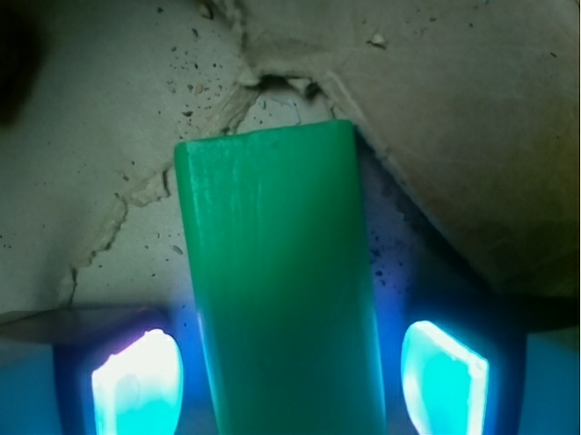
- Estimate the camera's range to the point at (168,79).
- 6.2 cm
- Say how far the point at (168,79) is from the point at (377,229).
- 5.4 cm
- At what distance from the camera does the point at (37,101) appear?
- 6.4 cm
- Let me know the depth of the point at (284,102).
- 6.1 cm
